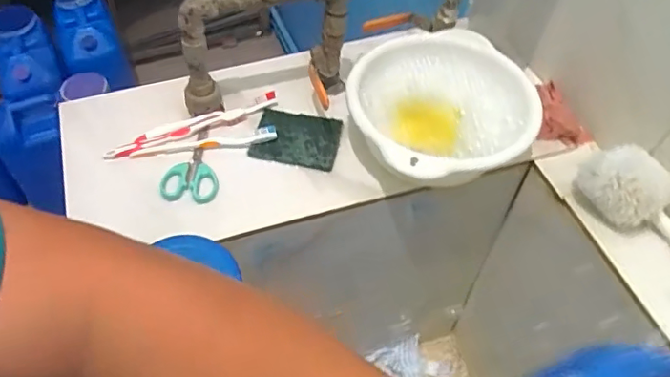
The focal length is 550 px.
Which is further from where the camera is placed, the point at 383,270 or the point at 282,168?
the point at 383,270

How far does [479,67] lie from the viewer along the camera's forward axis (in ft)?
2.19

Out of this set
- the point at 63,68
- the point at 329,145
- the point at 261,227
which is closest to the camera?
the point at 261,227

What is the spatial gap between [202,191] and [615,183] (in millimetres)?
428

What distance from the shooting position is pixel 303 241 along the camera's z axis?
2.129ft

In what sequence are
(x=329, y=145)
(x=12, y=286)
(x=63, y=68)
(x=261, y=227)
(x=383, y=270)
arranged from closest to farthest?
(x=12, y=286) → (x=261, y=227) → (x=329, y=145) → (x=383, y=270) → (x=63, y=68)

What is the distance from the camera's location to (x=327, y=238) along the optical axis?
0.66 meters

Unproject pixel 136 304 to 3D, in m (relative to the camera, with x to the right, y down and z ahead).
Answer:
(-0.101, 0.059, 0.268)

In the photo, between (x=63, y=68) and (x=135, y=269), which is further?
(x=63, y=68)

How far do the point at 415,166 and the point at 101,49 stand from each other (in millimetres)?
1270

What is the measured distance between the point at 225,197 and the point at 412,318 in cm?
42.1

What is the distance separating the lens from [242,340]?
0.943ft

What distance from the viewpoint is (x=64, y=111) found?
0.66 meters

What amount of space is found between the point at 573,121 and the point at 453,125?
161mm

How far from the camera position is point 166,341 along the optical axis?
27.5cm

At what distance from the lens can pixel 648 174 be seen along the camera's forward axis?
587 millimetres

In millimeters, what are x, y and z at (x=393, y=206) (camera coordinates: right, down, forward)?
(65, 21, 648)

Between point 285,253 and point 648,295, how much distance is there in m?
0.38

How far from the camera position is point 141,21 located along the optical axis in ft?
6.20

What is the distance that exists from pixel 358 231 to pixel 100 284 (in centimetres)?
43.4

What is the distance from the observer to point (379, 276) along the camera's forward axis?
0.78m

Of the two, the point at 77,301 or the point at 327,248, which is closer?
the point at 77,301

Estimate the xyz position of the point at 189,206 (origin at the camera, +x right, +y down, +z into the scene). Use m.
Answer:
(-0.164, 0.021, 0.601)
